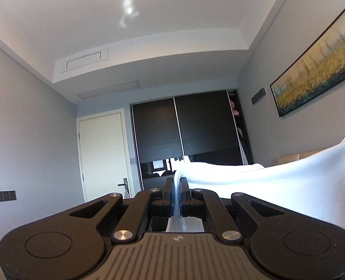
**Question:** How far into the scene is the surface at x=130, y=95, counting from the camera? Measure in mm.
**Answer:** About 2956 mm.

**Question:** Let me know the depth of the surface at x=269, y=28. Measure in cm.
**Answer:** About 163.1 cm.

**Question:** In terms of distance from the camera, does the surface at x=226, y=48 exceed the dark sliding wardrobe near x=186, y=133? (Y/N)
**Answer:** N.

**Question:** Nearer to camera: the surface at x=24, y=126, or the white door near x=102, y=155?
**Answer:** The surface at x=24, y=126.

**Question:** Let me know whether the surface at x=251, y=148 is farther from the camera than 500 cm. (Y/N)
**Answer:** N.

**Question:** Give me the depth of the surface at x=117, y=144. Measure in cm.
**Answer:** About 281.3 cm.

